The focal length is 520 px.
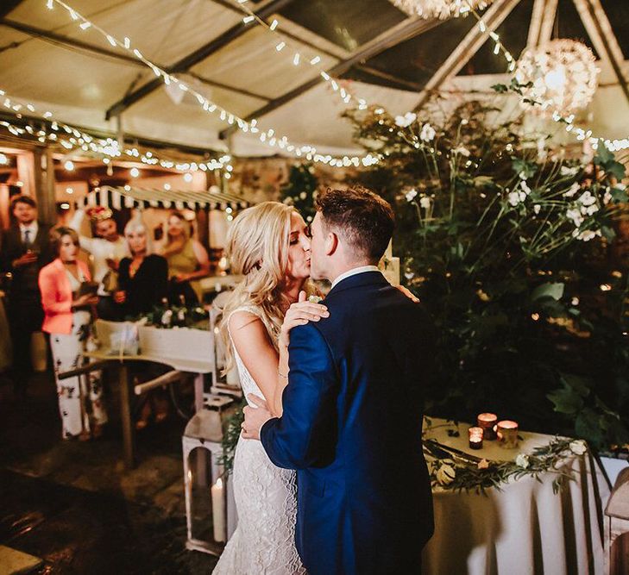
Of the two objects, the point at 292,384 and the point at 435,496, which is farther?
the point at 435,496

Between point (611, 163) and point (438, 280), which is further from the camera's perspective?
point (438, 280)

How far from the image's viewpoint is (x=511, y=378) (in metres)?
2.80

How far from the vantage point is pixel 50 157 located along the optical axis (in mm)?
5906

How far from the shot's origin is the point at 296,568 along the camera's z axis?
1712mm

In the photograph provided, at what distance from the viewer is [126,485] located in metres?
3.59

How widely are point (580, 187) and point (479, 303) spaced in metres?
0.79

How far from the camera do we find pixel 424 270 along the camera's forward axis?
296 centimetres

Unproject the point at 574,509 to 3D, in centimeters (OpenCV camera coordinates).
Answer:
(102, 88, 206)

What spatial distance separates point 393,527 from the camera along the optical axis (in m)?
1.32

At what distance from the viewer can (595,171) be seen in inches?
128

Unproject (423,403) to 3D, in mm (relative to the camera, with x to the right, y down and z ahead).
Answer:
(298, 317, 1434)

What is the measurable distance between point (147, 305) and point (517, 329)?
11.5 ft

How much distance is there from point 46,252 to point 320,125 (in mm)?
3896

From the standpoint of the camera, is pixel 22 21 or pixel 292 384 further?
pixel 22 21

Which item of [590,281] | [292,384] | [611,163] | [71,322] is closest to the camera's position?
[292,384]

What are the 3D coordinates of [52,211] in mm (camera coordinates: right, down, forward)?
(-3034, -878, 6043)

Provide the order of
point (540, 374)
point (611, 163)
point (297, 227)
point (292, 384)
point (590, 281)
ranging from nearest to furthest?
1. point (292, 384)
2. point (297, 227)
3. point (611, 163)
4. point (540, 374)
5. point (590, 281)

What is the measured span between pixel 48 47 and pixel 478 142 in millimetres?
3822

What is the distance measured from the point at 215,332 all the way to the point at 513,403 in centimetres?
176

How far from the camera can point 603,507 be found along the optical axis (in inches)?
90.7

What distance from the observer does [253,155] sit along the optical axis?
8.17m

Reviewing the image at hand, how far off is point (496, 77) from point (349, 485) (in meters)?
6.07
